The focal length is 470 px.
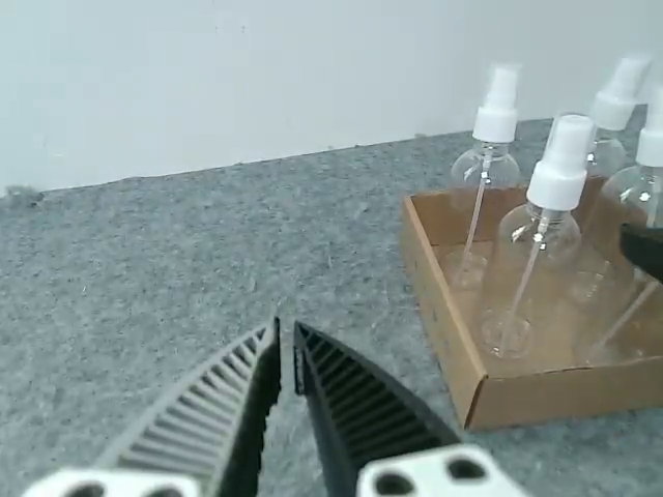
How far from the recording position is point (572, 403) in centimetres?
25.7

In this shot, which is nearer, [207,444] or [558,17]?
[207,444]

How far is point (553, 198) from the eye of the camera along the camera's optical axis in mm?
235

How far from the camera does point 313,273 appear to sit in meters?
0.373

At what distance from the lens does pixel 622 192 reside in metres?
0.298

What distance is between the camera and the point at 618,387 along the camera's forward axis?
0.253 meters

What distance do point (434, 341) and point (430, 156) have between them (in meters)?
0.268

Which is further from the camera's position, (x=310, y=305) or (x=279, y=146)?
(x=279, y=146)

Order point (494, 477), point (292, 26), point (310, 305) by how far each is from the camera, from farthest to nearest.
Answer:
point (292, 26)
point (310, 305)
point (494, 477)

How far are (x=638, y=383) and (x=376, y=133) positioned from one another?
1.315ft

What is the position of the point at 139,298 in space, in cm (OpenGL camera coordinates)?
(-14.6, -3.4, -35.9)

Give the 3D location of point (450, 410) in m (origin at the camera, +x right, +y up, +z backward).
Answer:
(0.073, -0.095, -0.285)

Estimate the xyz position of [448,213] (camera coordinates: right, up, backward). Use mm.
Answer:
(96, 33, -382)

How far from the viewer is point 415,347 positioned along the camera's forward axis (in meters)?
0.318

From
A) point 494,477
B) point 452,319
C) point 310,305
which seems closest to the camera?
point 494,477

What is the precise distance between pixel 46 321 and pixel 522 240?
335mm

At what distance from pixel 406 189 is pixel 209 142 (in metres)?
0.231

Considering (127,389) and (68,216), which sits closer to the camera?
(127,389)

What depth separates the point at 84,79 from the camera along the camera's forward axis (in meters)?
0.468

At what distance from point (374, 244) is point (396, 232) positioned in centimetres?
2.8

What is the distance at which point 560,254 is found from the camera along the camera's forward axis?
256 mm

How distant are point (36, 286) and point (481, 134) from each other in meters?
0.358

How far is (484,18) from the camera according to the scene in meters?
0.500
